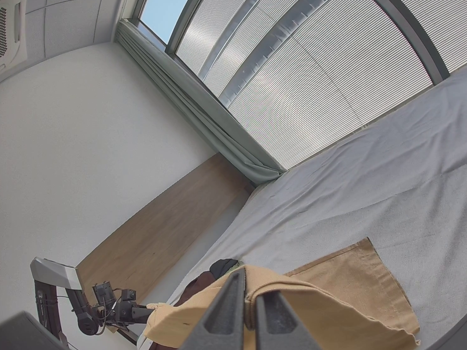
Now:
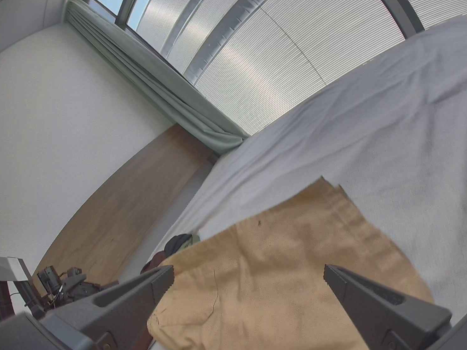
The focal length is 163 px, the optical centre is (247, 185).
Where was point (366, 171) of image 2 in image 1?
[388, 228]
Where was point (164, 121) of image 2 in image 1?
[208, 150]
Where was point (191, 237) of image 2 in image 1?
[237, 262]
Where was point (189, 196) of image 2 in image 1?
[226, 221]
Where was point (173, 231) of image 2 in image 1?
[213, 253]
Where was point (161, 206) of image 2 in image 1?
[201, 228]
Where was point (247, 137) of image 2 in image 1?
[283, 172]
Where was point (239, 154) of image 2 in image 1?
[277, 189]
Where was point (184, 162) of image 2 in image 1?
[224, 189]
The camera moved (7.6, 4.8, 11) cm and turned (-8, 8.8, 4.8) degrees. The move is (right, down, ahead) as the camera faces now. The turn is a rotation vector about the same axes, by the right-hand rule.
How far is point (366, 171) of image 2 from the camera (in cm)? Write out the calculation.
Same point in image 1: (388, 228)
Lens distortion: too large to triangulate
Estimated depth ≈ 22.2 cm
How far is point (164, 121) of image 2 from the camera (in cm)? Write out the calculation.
Same point in image 1: (208, 150)
Lens distortion: too large to triangulate
Estimated depth ≈ 118.8 cm
